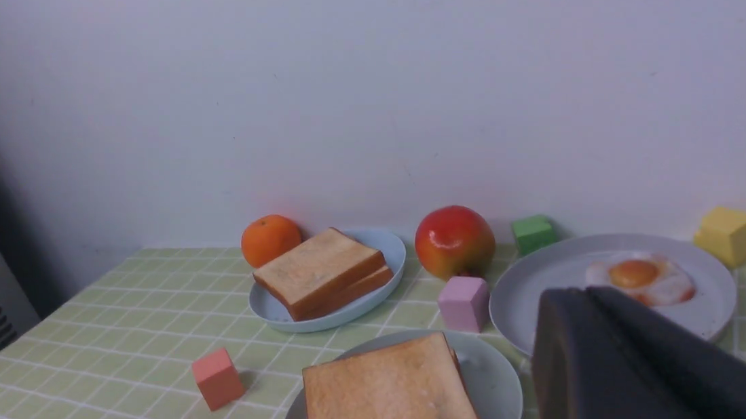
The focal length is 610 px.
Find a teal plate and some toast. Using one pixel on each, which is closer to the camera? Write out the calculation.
Teal plate: pixel (377, 238), depth ≈ 74.5 cm
Toast: pixel (398, 380), depth ≈ 46.0 cm
Compare the depths: 46.0 < 74.5
Closer: toast
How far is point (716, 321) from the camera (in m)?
0.462
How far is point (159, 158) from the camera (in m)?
0.905
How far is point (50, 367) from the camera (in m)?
0.774
